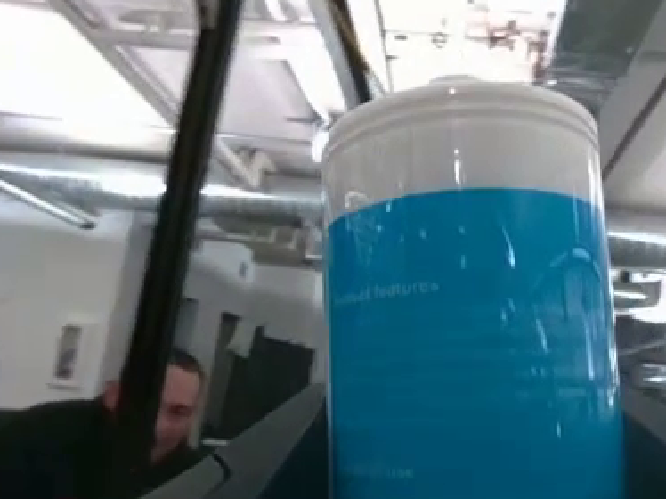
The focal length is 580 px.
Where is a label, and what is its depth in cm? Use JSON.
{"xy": [479, 462], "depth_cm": 7.7}
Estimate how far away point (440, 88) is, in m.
0.085
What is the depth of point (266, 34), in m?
3.138
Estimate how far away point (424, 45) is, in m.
2.915
